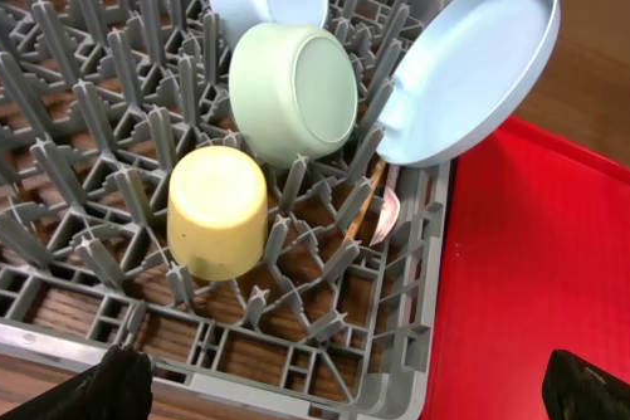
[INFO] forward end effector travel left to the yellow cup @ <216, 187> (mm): 158
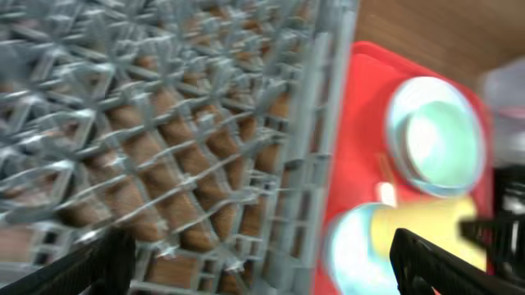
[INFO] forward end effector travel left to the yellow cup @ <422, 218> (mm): 131
